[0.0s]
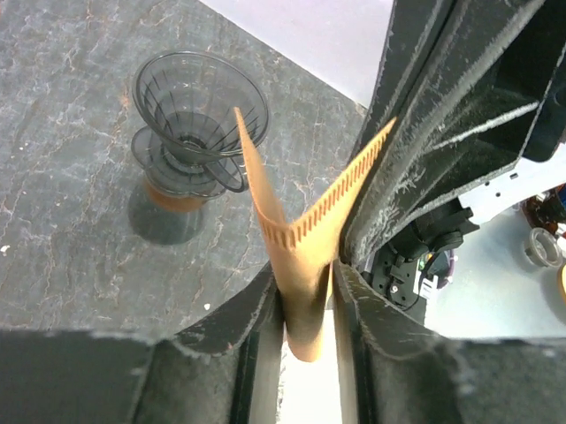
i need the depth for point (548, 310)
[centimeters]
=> 66.3
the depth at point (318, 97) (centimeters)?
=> 67.6
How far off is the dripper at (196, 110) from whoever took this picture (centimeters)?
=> 33.7
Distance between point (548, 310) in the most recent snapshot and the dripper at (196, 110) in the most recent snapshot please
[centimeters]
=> 70.6
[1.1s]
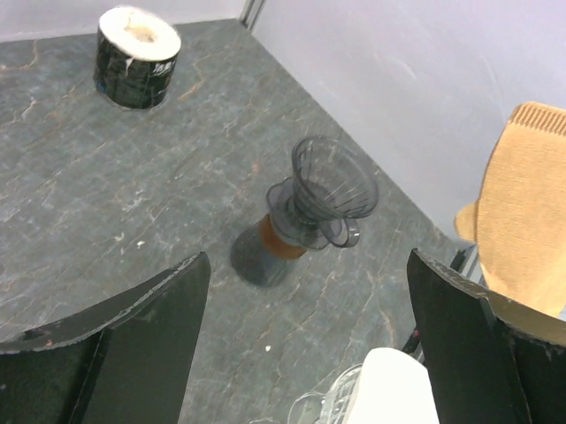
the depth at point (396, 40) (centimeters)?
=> 71.7
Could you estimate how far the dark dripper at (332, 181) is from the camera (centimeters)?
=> 42.2
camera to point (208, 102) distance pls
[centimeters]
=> 67.3
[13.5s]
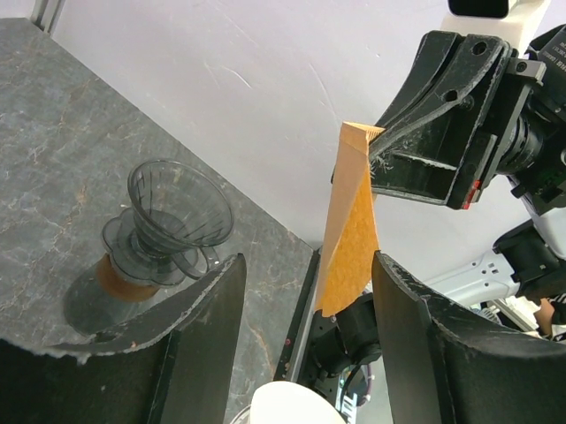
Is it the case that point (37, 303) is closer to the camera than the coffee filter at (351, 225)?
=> No
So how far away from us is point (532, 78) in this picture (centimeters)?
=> 20.3
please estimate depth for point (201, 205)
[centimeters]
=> 39.9
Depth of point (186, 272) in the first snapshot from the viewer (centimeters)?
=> 44.7
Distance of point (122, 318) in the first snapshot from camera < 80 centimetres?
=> Yes
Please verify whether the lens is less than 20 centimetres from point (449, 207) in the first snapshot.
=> No
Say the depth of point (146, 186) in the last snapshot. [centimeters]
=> 36.0
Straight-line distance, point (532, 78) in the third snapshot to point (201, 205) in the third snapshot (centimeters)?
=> 30.5
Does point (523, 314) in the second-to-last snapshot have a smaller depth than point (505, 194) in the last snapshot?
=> Yes
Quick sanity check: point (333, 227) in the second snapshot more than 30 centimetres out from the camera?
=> Yes
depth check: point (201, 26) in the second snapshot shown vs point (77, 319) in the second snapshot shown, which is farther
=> point (201, 26) in the second snapshot shown
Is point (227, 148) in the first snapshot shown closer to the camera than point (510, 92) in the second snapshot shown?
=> Yes
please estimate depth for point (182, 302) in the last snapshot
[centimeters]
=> 9.7
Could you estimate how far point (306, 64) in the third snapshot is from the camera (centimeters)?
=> 70.1
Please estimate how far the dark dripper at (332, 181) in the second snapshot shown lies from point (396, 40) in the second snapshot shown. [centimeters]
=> 44.9
